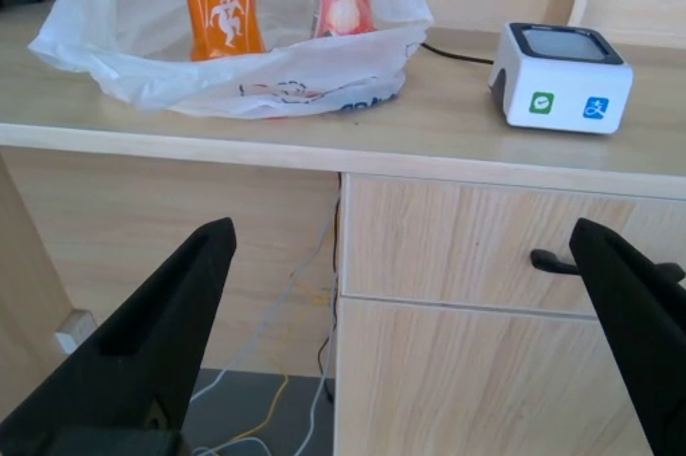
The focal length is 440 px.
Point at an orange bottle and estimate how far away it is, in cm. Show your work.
Position in the image: (227, 35)
Opposite edges: (194, 30), (258, 25)
Size in pixels = sqrt((258 - 194)^2 + (30 - 25)^2) = 64 px
Actual size ≈ 5.4 cm
Depth = focal length * actual size / size in pixels = 440 * 5.4 / 64 = 37.1 cm
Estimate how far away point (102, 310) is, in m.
1.135
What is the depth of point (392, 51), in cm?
40.8
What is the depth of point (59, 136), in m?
0.327
